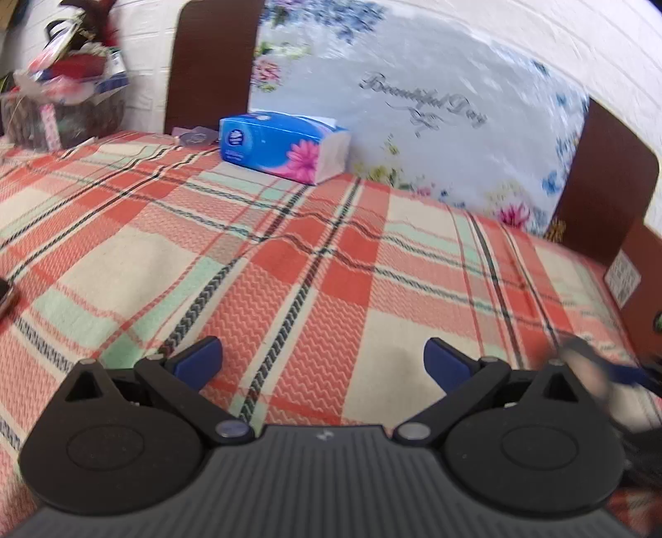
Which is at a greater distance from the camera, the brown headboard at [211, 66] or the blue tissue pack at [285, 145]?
The brown headboard.
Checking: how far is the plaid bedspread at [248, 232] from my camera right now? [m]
0.232 m.
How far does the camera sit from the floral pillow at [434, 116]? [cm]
35.2 cm.
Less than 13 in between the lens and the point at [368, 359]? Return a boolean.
True
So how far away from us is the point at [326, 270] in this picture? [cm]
21.0 cm.
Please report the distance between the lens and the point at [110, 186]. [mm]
254 mm.
